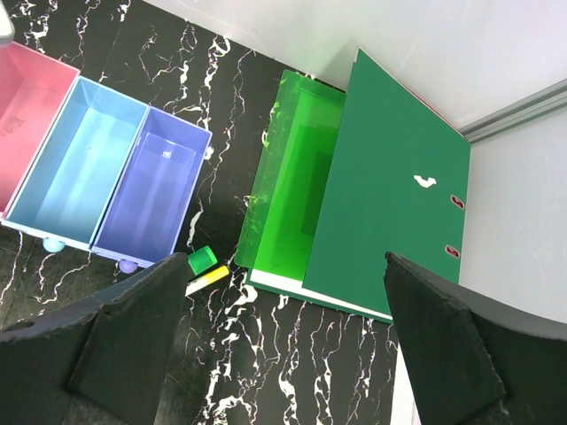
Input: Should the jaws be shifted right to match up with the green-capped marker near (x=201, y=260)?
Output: no
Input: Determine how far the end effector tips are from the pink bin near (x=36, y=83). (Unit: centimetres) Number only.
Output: 42.1
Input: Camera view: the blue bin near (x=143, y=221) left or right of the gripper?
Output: left
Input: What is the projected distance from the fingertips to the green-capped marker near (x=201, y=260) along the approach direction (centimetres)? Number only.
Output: 15.5
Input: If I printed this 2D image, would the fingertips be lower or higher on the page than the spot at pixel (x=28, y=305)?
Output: higher
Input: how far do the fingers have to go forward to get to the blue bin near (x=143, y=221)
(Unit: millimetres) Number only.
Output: 187
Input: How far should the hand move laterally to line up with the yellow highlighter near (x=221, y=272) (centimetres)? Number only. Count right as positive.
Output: -8.1
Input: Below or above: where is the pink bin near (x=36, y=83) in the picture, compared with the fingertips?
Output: above
